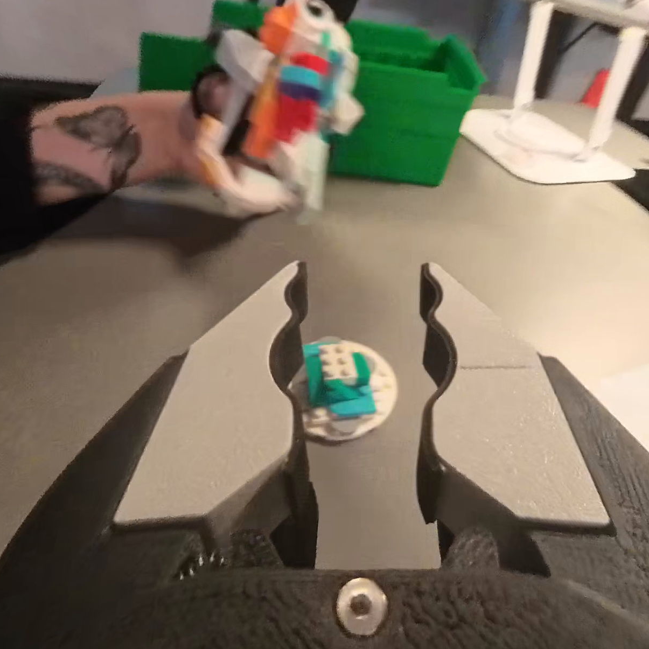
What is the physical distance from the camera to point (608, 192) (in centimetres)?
44.4

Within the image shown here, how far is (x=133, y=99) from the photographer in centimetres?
30.0

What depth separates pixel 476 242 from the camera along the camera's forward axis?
0.351 metres

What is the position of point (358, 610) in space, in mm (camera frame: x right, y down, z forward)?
(5, 35, 55)

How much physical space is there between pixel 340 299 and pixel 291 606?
0.241 m

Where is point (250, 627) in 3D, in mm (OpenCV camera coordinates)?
(-8, 34, 51)

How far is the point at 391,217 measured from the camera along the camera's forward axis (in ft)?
1.212

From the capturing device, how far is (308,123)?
168mm

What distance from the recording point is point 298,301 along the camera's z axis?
0.124 metres

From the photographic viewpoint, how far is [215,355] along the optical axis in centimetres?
9.8

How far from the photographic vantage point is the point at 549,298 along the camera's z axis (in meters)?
0.302

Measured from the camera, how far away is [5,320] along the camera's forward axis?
0.257 metres

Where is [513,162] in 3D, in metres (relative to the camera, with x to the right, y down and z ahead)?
(0.220, -0.188, 0.471)
